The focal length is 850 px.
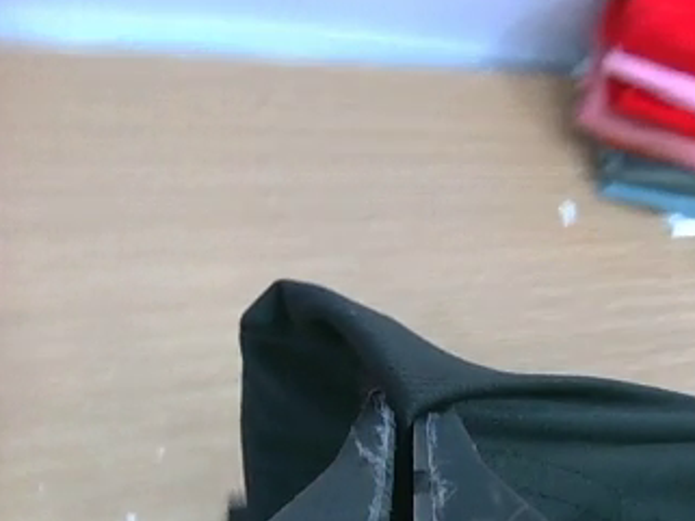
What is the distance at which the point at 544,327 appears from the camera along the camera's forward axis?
0.781 meters

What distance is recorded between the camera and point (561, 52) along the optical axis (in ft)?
3.210

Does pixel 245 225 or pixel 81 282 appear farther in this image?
pixel 245 225

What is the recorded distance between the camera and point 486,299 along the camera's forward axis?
2.549 ft

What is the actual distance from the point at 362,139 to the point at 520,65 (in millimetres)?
249

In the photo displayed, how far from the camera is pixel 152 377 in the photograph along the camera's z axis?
0.646m

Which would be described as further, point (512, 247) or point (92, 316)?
point (512, 247)

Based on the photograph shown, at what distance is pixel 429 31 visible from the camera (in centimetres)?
91.5

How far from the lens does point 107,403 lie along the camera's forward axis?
2.055ft

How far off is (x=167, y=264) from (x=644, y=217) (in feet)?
1.672

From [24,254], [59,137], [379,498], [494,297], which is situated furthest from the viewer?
[494,297]

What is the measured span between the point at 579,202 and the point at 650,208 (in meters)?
0.092

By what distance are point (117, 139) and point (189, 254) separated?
12.4cm

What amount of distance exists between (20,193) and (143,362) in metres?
0.171

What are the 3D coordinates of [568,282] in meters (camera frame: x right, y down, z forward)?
(0.217, 0.021, 0.819)

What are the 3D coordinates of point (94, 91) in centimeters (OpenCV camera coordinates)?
(-21.8, -14.6, 76.9)

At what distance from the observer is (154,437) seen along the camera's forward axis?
24.52 inches

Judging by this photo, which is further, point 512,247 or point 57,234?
point 512,247

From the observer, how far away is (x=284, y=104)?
828 mm

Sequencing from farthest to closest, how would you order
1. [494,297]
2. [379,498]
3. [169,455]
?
[494,297]
[169,455]
[379,498]

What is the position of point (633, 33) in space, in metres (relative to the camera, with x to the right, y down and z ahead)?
(0.277, -0.220, 0.809)

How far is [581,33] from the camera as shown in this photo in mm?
967

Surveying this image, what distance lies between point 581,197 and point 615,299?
123mm
